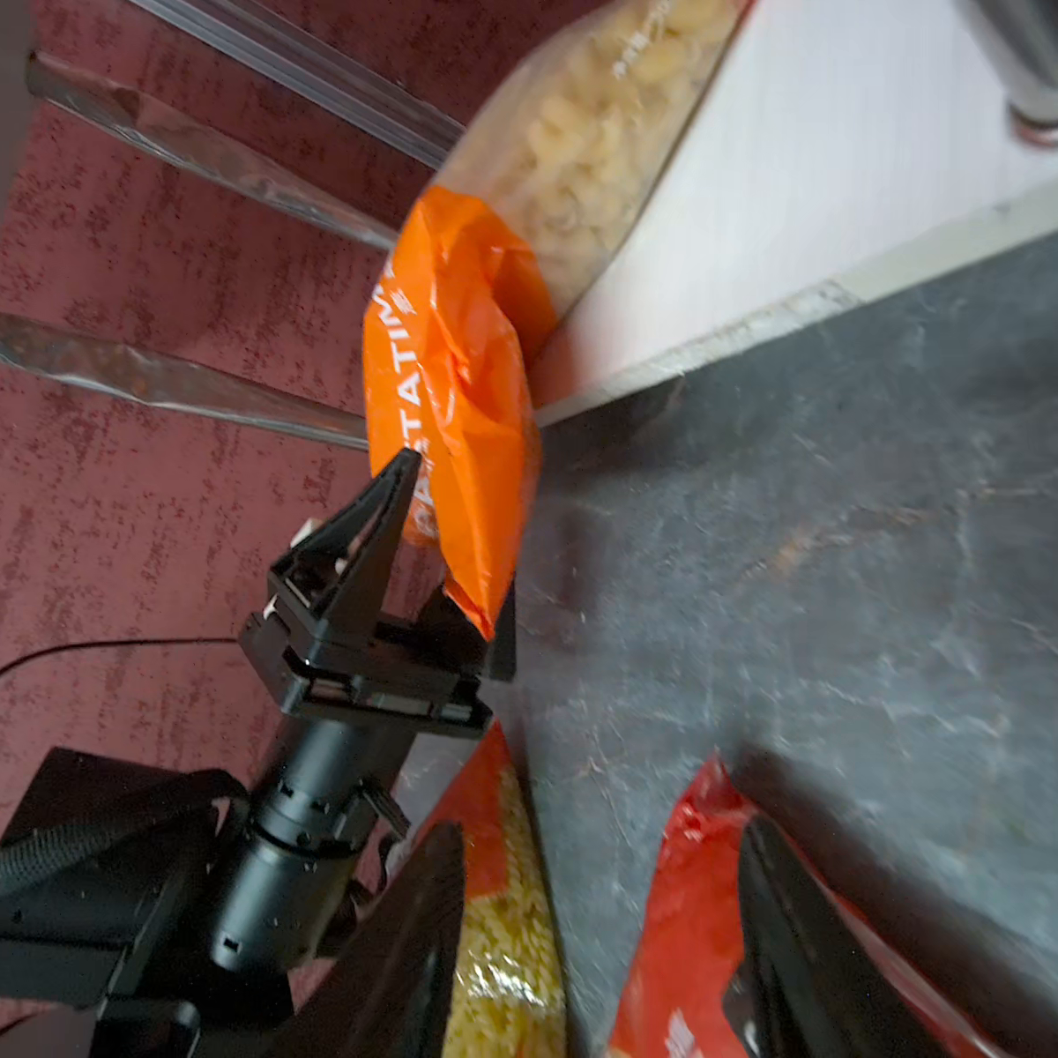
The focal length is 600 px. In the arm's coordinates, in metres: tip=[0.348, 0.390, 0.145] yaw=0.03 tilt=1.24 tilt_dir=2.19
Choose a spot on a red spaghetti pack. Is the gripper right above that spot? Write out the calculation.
Red spaghetti pack: pixel (716, 960)
Going straight down, the gripper lands at: (994, 832)
Gap right in the picture ≈ -0.062 m
Gap up in the picture ≈ -0.030 m
Picture right, in the arm's axes = (cos(yaw), sin(yaw)) = (cos(0.03), sin(0.03)) = (1.000, 0.030)
Picture up, in the arm's axes = (-sin(yaw), cos(yaw)) = (-0.030, 1.000)
Move = gap right × picture right + gap up × picture up = -0.062 × (1.000, 0.030) + (-0.030) × (-0.030, 1.000) = (-0.061, -0.032) m
Target = tip + move = (0.348, 0.390) + (-0.061, -0.032) = (0.287, 0.358) m
Distance to move = √((-0.061)² + (-0.032)²) = 0.069 m
Lined up (within 0.02 m)? 0.069 ≥ 0.02, so no
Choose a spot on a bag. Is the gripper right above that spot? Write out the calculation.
Bag: pixel (522, 218)
Going straight down, the gripper lands at: (994, 832)
Gap right in the picture ≈ -0.059 m
Gap up in the picture ≈ 0.200 m
Picture right, in the arm's axes = (cos(yaw), sin(yaw)) = (cos(0.03), sin(0.03)) = (1.000, 0.030)
Picture up, in the arm's axes = (-sin(yaw), cos(yaw)) = (-0.030, 1.000)
Move = gap right × picture right + gap up × picture up = -0.059 × (1.000, 0.030) + 0.200 × (-0.030, 1.000) = (-0.065, 0.198) m
Target = tip + move = (0.348, 0.390) + (-0.065, 0.198) = (0.283, 0.588) m
Distance to move = √((-0.065)² + 0.198²) = 0.208 m
Lined up (within 0.02 m)? 0.208 ≥ 0.02, so no
